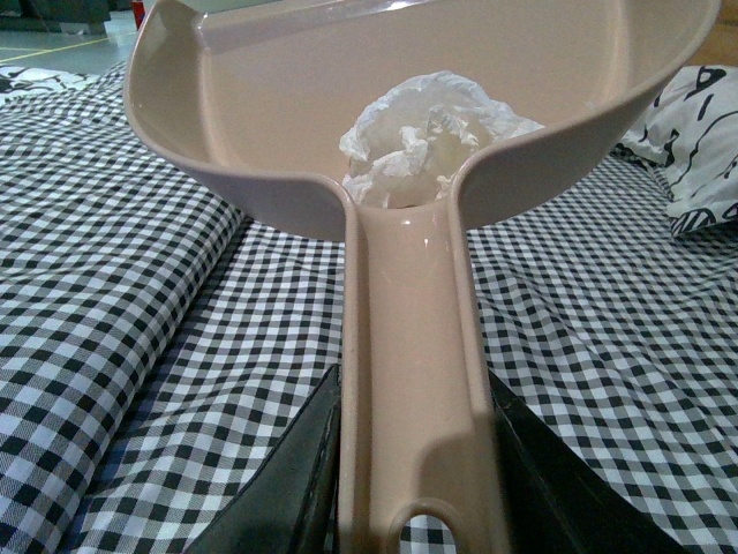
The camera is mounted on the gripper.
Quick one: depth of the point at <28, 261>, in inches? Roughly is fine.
16 in
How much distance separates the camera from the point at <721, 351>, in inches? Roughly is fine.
18 in
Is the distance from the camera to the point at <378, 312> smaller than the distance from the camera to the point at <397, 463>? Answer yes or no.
no
